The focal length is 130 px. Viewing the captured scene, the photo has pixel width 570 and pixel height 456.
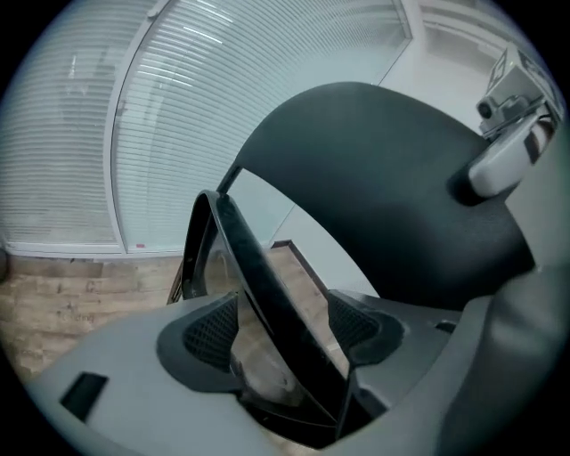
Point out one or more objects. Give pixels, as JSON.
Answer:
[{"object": "seat", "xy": [257, 280]}]

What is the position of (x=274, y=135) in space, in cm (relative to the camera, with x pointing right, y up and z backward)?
(-1.4, 13.2, -17.1)

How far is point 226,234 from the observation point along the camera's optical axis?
128 millimetres

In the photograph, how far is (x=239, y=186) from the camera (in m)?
0.692

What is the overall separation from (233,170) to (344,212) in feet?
0.671

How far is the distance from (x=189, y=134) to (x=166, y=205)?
0.352 meters

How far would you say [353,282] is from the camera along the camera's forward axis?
1009 millimetres

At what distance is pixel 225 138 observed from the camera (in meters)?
0.484

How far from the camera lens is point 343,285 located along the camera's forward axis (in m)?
1.060

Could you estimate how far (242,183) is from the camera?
688 mm

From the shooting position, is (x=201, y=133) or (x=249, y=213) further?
(x=249, y=213)

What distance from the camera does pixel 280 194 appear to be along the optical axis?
893mm

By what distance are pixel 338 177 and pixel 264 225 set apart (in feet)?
3.104

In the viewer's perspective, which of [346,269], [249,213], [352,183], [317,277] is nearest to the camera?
[352,183]

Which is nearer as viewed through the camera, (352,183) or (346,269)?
(352,183)

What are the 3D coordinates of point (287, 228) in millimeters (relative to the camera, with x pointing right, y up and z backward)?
(24, -11, -1222)

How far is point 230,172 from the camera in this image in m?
0.231

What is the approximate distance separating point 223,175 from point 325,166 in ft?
1.994
